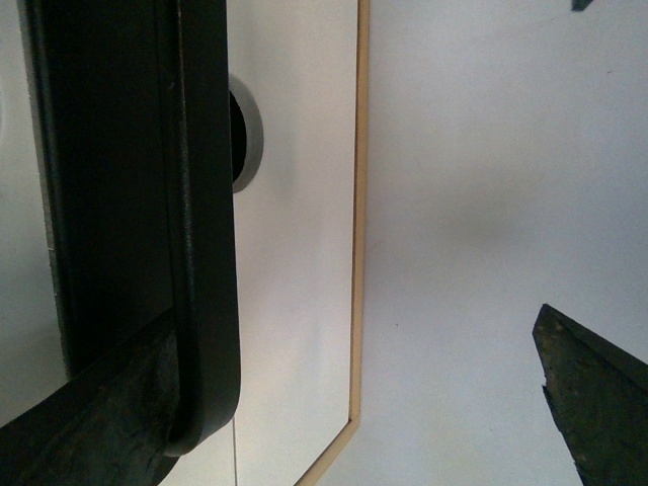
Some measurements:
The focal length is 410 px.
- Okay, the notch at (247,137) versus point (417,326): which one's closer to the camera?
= notch at (247,137)
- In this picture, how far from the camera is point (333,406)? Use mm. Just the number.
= 228
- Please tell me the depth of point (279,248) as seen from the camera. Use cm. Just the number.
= 16.8
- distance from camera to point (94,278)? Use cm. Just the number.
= 8.8
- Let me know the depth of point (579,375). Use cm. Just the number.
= 8.5
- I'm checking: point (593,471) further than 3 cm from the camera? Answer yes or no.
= Yes
